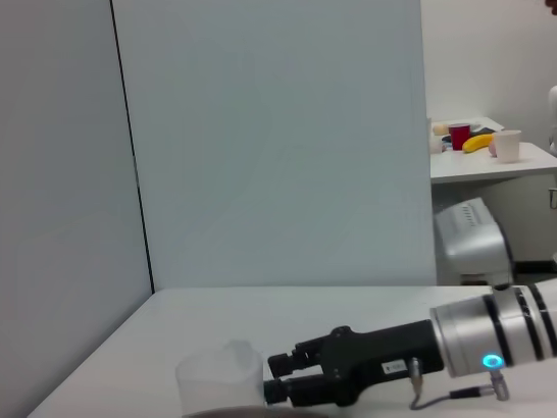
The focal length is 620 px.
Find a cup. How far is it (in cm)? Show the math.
Location: (506, 140)
Edge pixels: (507, 131), (507, 162)
Size in the image = 162 - 131 = 31 px
Real size ≈ 8.9 cm
Distance = focal length * real size / size in the image = 620 * 8.9 / 31 = 178.0 cm
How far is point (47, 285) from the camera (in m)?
0.664
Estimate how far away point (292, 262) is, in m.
0.861
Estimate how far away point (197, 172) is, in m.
0.863
